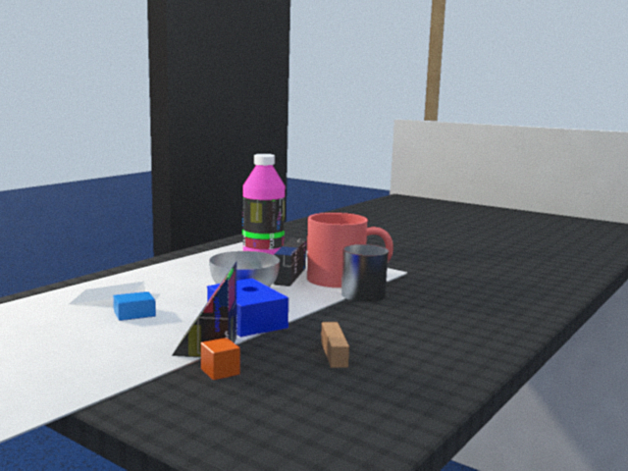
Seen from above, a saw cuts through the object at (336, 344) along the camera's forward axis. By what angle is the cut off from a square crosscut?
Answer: Approximately 82°.
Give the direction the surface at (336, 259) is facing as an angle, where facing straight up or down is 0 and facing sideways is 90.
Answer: Approximately 90°.
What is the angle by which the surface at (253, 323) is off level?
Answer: Approximately 90°.
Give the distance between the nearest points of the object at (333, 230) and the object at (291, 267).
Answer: Approximately 1.1 centimetres.
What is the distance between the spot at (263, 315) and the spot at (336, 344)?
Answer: Approximately 11.0 centimetres.
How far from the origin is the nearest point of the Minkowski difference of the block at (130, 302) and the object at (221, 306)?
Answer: Approximately 6.7 centimetres.
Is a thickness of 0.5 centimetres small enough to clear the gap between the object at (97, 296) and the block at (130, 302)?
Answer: Yep.
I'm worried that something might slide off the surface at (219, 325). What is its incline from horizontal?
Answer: Approximately 90°.
